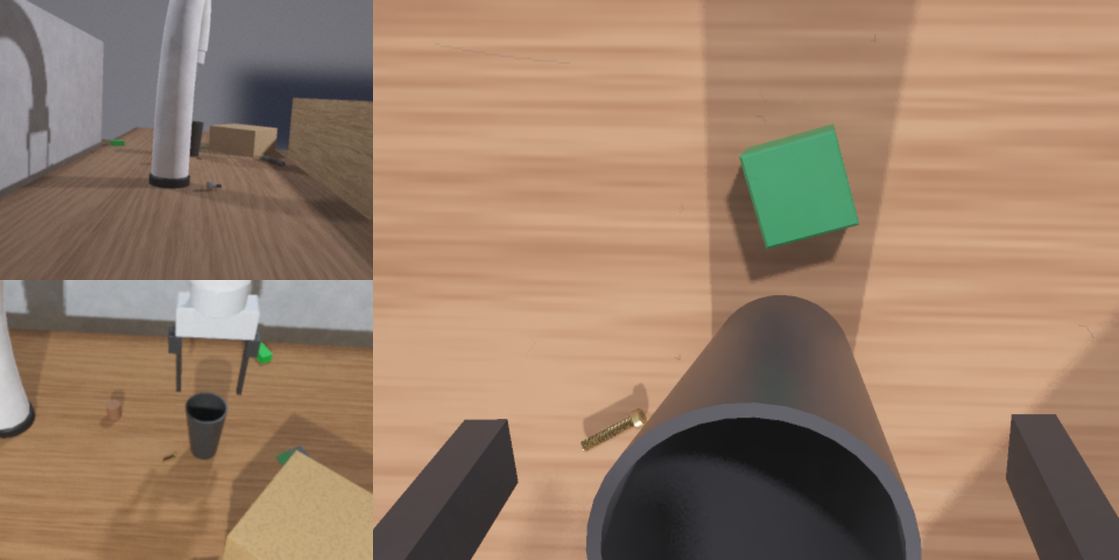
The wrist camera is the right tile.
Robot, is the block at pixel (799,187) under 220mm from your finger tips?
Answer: Yes.
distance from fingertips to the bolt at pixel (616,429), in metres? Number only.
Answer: 0.137
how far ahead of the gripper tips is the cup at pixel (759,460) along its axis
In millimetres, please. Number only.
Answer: 83
